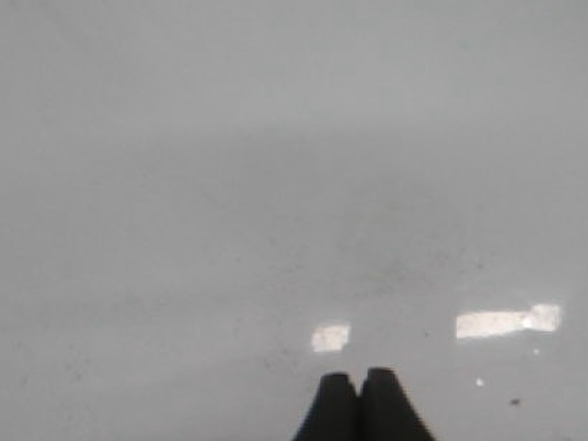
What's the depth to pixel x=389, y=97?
15.4 cm
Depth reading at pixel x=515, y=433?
14.7 cm
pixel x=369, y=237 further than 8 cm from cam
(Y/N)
Y
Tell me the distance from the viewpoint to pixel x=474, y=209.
15.1 cm
